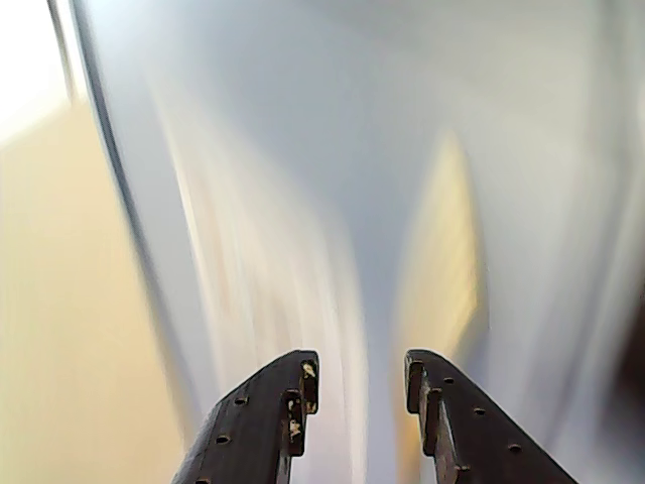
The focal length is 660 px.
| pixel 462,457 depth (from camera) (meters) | 0.101 |
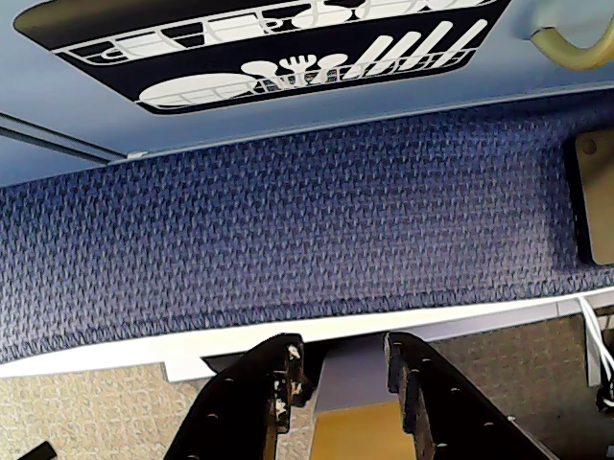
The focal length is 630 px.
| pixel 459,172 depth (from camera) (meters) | 0.297 |
